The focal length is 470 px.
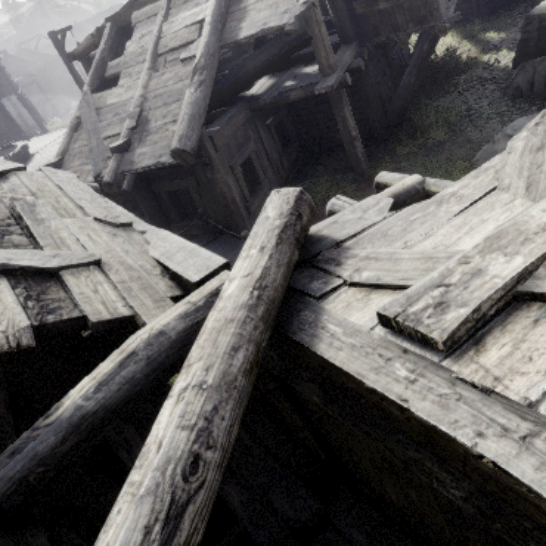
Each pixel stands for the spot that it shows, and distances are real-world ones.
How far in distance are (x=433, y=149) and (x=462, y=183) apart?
26.4ft

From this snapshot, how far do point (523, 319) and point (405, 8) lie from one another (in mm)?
11266

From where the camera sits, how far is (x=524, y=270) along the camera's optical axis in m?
2.92

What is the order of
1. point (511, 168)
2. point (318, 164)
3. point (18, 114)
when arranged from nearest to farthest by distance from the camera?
1. point (511, 168)
2. point (318, 164)
3. point (18, 114)

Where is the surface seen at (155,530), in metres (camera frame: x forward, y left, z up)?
(2.12, 0.51, -1.10)

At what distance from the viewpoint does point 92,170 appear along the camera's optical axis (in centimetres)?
1143

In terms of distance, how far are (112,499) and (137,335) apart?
4.33 metres

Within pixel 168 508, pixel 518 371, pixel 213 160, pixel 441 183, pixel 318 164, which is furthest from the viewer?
pixel 318 164

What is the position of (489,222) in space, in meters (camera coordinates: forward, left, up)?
(3.82, -1.76, 0.42)

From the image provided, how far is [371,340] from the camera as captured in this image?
2.95m

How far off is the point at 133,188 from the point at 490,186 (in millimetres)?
9256

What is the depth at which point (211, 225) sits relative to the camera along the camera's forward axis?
1177 cm

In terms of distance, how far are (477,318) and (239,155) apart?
9.61m

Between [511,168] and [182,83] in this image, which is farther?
[182,83]

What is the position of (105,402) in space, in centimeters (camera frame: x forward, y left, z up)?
(348, 121, -92)

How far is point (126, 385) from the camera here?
11.6 ft

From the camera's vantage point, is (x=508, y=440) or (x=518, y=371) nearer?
(x=508, y=440)

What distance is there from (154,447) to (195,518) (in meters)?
0.38

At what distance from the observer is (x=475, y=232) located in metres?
3.73

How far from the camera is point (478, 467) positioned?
7.69 ft

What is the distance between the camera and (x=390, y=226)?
4158 mm

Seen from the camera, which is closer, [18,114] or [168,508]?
[168,508]

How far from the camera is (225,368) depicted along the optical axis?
2.72 meters
